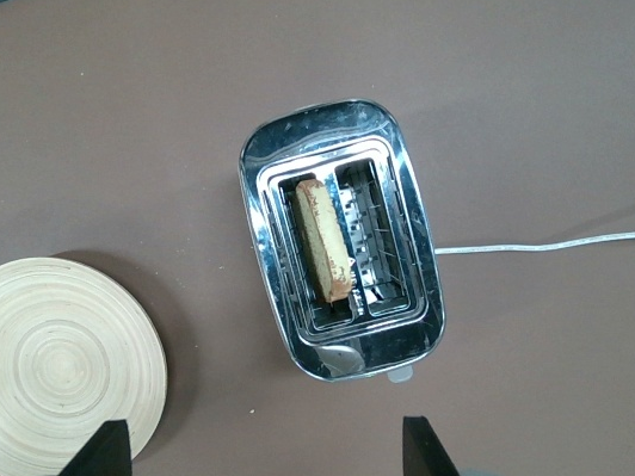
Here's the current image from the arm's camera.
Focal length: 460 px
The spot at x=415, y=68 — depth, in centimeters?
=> 58.6
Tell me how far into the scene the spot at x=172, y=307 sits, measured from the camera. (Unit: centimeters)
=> 60.0
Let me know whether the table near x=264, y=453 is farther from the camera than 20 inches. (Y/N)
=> Y.
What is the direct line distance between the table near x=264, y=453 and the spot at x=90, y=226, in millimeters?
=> 382
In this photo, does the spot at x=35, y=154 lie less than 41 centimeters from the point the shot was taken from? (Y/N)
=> N.
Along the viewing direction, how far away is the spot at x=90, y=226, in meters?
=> 0.596
